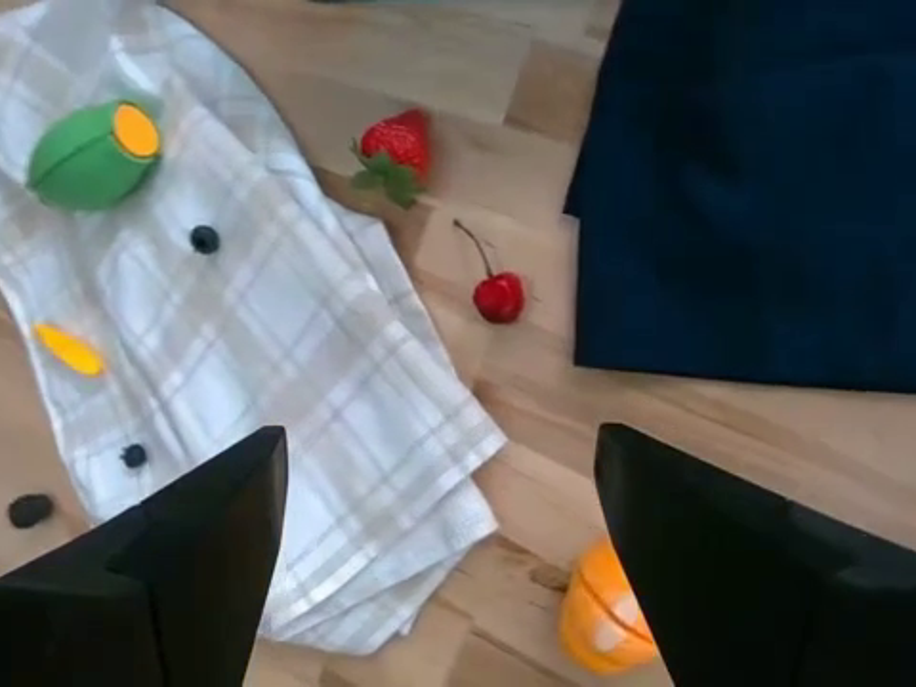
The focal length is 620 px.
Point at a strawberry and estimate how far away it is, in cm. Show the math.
Position in the image: (392, 153)
Edge pixels: (389, 118), (393, 200)
Size in pixels = sqrt((393 - 389)^2 + (200 - 118)^2) = 82 px
Real size ≈ 3.8 cm
Depth = focal length * real size / size in pixels = 620 * 3.8 / 82 = 28.7 cm
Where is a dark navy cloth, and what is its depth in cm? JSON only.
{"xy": [779, 193], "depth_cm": 22.8}
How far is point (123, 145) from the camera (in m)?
0.314
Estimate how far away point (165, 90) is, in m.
0.332
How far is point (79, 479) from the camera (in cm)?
40.9
